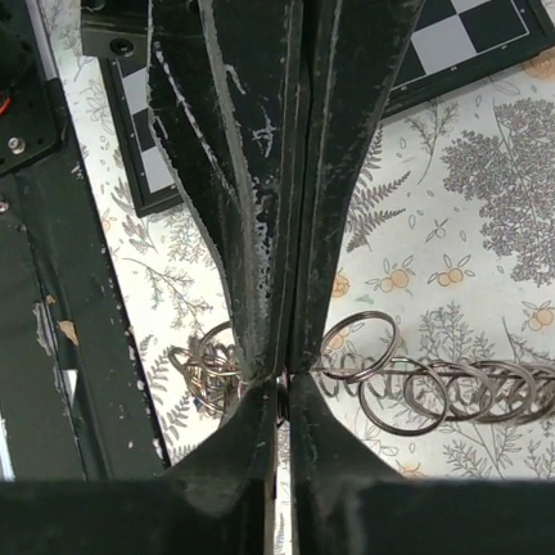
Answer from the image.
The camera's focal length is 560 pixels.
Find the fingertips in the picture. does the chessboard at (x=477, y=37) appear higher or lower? higher
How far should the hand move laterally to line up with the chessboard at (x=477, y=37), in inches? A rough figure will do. right 5 inches
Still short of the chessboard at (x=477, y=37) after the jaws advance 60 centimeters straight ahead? no
